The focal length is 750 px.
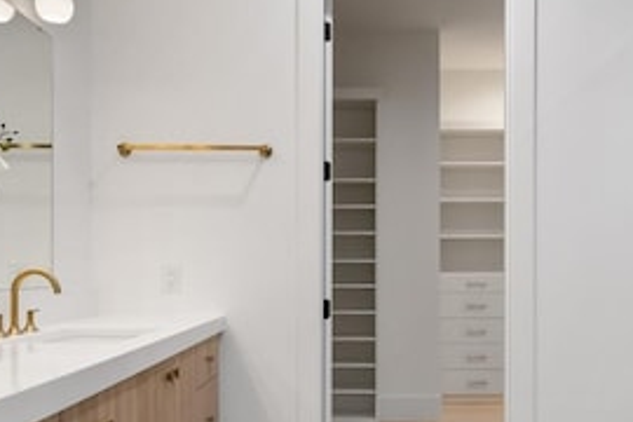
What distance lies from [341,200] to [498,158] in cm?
154

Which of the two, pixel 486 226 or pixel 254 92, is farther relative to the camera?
pixel 486 226

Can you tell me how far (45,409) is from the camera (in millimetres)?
1179

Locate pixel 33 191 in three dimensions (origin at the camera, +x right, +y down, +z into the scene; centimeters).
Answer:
(-89, -6, 241)

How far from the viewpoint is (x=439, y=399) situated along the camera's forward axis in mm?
4743

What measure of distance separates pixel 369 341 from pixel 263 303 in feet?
7.22

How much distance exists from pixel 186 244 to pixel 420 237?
2.33 m

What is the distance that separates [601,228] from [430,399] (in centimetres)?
231

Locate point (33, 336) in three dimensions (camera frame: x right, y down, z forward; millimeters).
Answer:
(-813, 366, 2165)

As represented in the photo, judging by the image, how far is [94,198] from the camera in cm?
289

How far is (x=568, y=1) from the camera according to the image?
2843 mm

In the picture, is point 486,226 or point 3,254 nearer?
point 3,254

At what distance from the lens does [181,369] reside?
7.10ft

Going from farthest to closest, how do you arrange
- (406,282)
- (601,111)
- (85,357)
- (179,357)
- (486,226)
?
(486,226) → (406,282) → (601,111) → (179,357) → (85,357)

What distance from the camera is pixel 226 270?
2843mm

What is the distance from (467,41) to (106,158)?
3.17m

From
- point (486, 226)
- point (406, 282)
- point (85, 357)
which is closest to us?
point (85, 357)

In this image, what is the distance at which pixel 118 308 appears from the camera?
9.30ft

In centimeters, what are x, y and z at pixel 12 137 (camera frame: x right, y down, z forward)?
(-91, -22, 228)

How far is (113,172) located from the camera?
289cm

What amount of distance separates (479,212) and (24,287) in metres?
4.15

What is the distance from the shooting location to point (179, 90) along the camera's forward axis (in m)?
2.90
